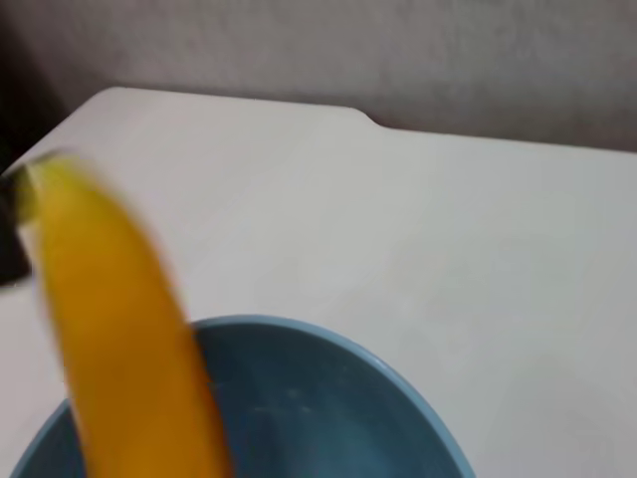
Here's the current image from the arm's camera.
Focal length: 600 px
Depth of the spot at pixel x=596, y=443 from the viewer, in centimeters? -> Relative to the camera, the spot at pixel x=596, y=443 sits at a depth of 28.0 cm.
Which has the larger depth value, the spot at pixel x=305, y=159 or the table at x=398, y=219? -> Between the spot at pixel x=305, y=159 and the table at x=398, y=219, the object deeper in the scene is the spot at pixel x=305, y=159.
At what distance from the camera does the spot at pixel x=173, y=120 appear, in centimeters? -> From where the picture was taken, the spot at pixel x=173, y=120 is about 60.3 cm away.
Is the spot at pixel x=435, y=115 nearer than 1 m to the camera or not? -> Yes.
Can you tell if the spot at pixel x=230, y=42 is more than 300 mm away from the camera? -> Yes.
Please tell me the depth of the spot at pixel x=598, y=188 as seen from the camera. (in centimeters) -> From the viewpoint of this photo, the spot at pixel x=598, y=188 is 38.5 cm away.
